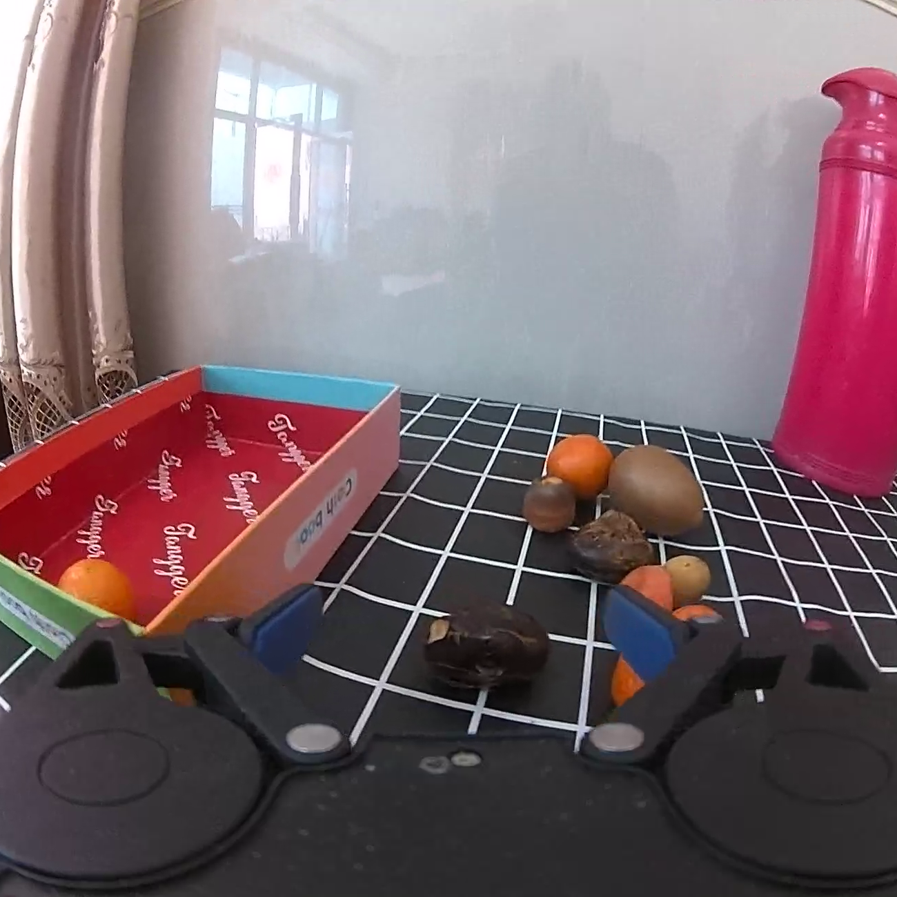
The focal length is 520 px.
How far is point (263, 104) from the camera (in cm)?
44.3
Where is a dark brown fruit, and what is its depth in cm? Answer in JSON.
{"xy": [486, 644], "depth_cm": 16.8}
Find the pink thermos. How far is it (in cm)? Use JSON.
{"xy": [876, 289], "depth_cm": 29.5}
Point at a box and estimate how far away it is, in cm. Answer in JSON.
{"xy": [335, 495], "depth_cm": 24.5}
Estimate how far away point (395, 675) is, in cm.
19.1
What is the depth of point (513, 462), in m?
0.37
